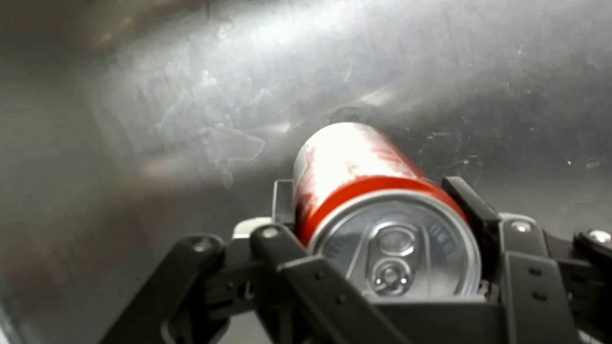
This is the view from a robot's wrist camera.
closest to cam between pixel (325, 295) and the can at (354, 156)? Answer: Pixel (325, 295).
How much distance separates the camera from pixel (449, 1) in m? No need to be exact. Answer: Approx. 0.23 metres.
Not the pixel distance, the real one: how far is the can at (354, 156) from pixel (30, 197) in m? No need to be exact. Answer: Approx. 0.12 metres.
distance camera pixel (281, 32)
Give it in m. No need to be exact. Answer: Approx. 0.23 metres.
